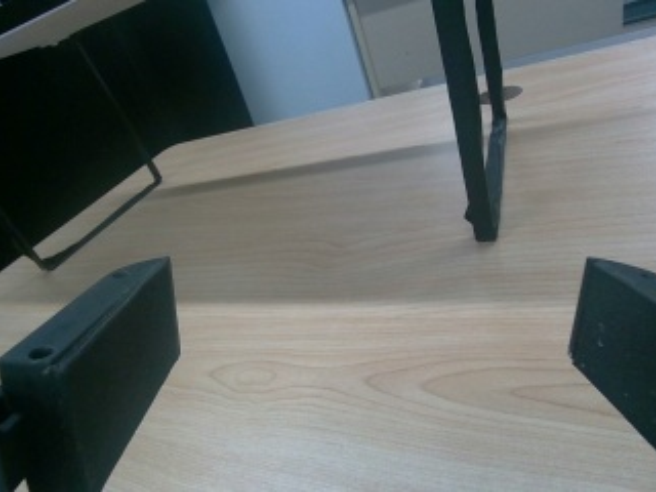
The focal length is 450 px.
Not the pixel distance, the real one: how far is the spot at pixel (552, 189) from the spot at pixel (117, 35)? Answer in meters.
1.559
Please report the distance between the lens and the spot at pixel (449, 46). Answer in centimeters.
18.0
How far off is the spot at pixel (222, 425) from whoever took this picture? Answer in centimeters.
18.6
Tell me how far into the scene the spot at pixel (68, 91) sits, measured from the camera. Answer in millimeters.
1109
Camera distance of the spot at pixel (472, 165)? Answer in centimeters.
20.7
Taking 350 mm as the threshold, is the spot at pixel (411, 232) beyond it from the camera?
No.
